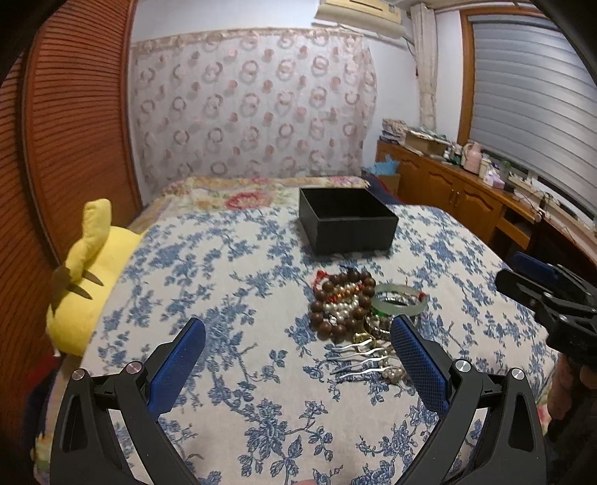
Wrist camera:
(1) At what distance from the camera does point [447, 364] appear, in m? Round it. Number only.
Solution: 0.06
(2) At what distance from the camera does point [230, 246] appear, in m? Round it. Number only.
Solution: 0.34
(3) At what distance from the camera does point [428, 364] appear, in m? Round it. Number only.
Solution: 0.07
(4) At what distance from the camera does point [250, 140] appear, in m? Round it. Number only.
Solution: 1.90
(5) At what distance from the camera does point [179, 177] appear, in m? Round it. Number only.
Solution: 1.91
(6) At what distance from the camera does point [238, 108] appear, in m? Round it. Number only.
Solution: 1.69
